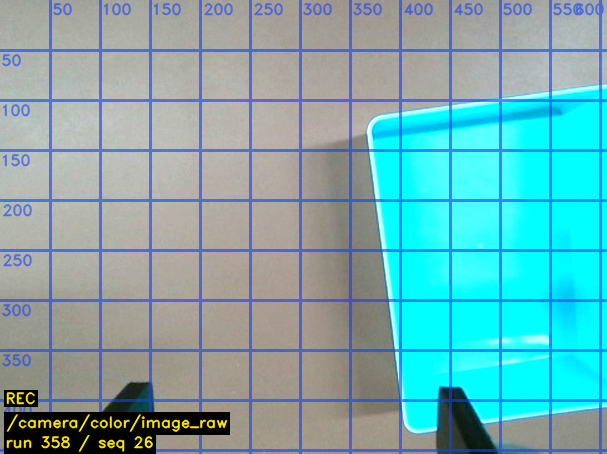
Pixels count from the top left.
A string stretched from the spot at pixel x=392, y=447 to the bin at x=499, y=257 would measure 274 mm.
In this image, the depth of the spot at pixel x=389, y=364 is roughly 592 mm.
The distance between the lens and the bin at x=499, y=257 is 568 mm.
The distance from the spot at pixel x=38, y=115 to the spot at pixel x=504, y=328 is 608 mm.
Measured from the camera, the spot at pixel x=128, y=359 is 607 mm away.
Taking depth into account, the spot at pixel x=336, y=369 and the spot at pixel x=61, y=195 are 387 mm apart.
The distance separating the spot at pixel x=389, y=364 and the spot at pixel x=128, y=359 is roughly 321 mm.
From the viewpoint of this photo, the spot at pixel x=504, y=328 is 579 mm away.
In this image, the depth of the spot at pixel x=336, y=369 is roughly 596 mm.
